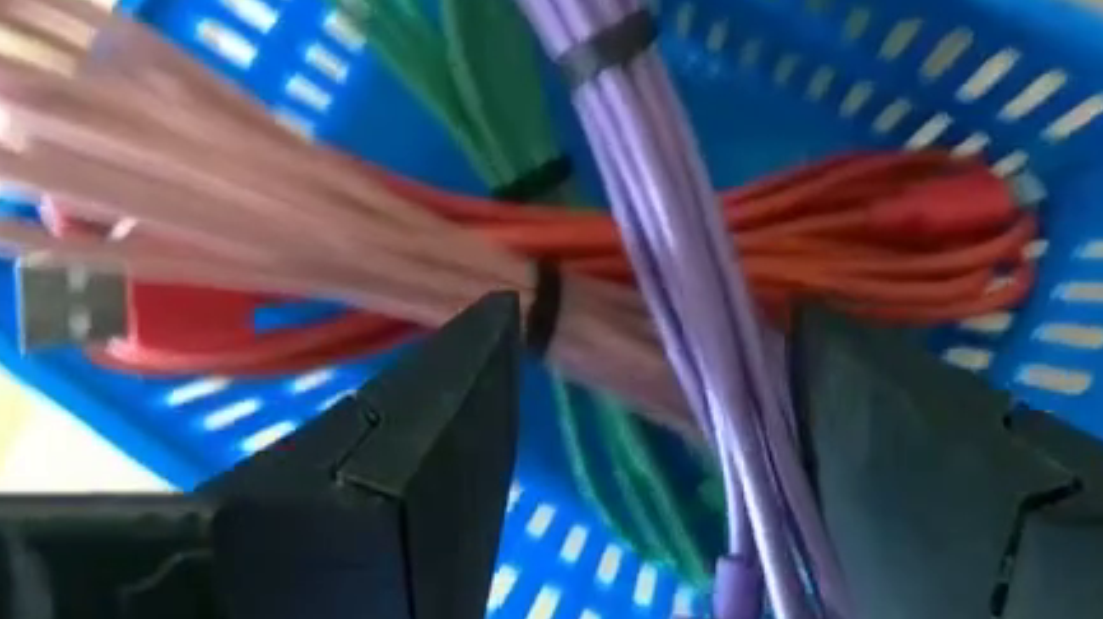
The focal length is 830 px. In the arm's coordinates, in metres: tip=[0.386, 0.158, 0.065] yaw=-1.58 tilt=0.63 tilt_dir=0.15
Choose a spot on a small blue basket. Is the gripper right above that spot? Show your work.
Small blue basket: pixel (1091, 174)
Spot straight below the gripper: (663, 349)
Error right in the picture ≈ 0.070 m
Error up in the picture ≈ 0.030 m
Picture right, in the arm's axes = (cos(yaw), sin(yaw)) = (cos(-1.58), sin(-1.58)) = (-0.009, -1.000)
Picture up, in the arm's axes = (-sin(yaw), cos(yaw)) = (1.000, -0.009)
Move = error right × picture right + error up × picture up = 0.070 × (-0.009, -1.000) + 0.030 × (1.000, -0.009) = (0.029, -0.070) m
Goal = tip + move = (0.386, 0.158) + (0.029, -0.070) = (0.415, 0.088) m
Distance to move = √(0.029² + (-0.070)²) = 0.076 m
Lined up (within 0.02 m)? 0.076 ≥ 0.02, so no
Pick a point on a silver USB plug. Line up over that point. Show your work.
Silver USB plug: pixel (70, 304)
Spot straight below the gripper: (663, 349)
Error right in the picture ≈ -0.081 m
Error up in the picture ≈ 0.006 m
Picture right, in the arm's axes = (cos(yaw), sin(yaw)) = (cos(-1.58), sin(-1.58)) = (-0.009, -1.000)
Picture up, in the arm's axes = (-sin(yaw), cos(yaw)) = (1.000, -0.009)
Move = error right × picture right + error up × picture up = -0.081 × (-0.009, -1.000) + 0.006 × (1.000, -0.009) = (0.007, 0.081) m
Goal = tip + move = (0.386, 0.158) + (0.007, 0.081) = (0.393, 0.239) m
Distance to move = √(0.007² + 0.081²) = 0.081 m
Lined up to begin with (within 0.02 m)? 0.081 ≥ 0.02, so no
